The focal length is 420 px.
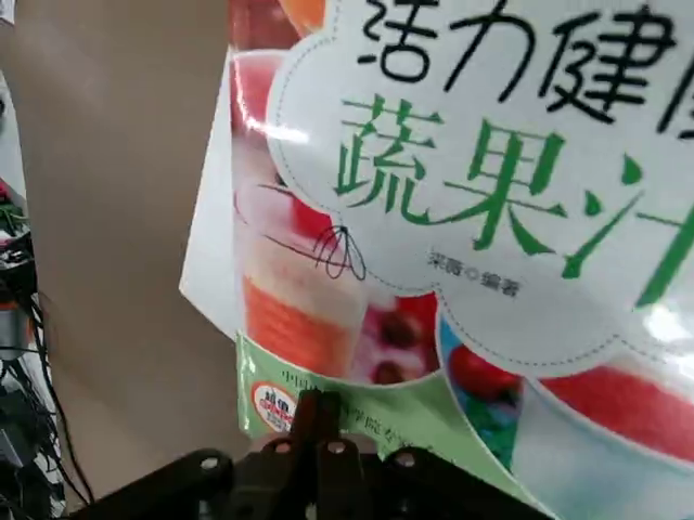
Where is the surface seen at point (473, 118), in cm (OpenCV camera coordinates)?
(2.9, -3.3, 9.6)

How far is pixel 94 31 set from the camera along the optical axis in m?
0.230

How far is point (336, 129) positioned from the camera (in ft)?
0.379

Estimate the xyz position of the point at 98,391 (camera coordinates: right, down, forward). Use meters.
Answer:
(-0.252, 0.131, 0.420)

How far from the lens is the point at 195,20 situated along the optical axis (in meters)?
0.190

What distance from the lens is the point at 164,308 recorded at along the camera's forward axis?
0.294 metres

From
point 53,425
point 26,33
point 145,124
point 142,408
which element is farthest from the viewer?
point 53,425

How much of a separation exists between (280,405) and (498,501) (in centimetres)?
9.8

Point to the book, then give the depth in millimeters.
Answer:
[489, 161], 97 millimeters

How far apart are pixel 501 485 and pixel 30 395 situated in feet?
2.144

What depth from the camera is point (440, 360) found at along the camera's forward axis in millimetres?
119

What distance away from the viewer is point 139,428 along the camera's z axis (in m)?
0.397

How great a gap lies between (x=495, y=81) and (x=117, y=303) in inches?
12.93

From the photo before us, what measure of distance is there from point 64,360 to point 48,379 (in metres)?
0.084

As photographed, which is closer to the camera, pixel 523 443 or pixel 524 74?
pixel 524 74

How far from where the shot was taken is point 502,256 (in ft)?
0.331

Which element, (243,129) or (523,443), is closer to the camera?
(523,443)

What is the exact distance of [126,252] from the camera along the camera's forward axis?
295mm
